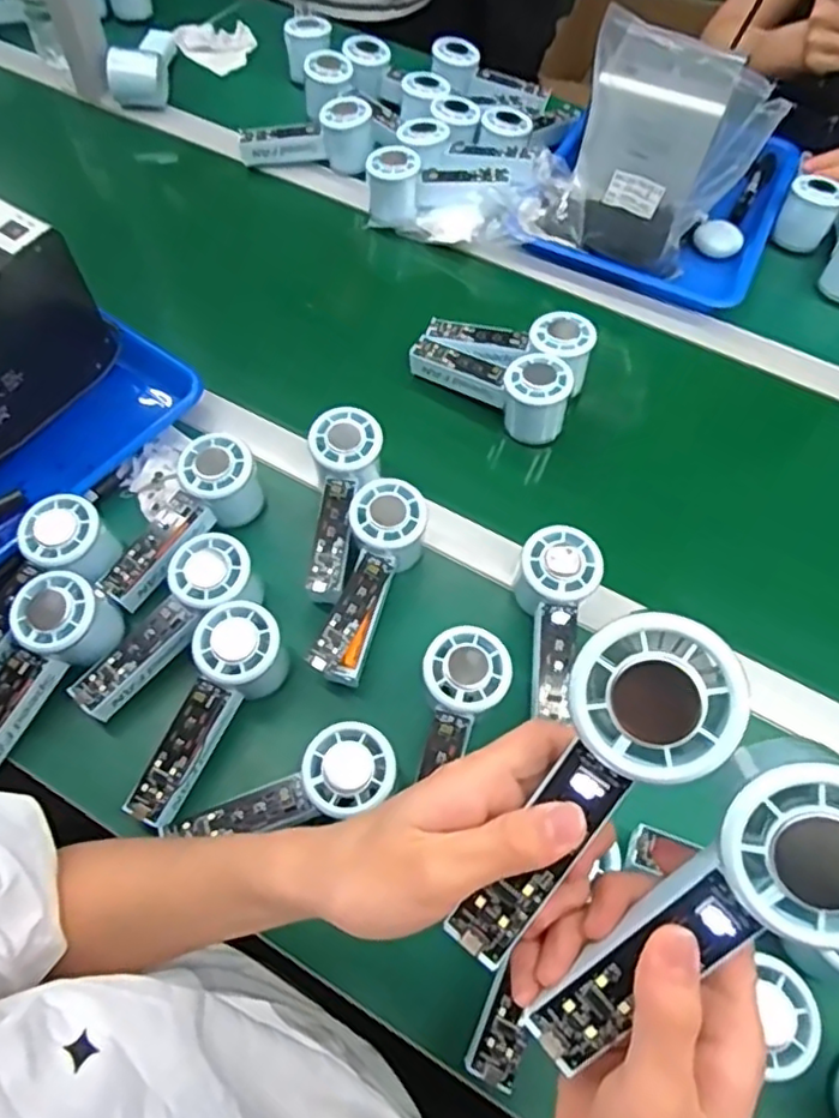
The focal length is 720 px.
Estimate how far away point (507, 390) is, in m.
0.621
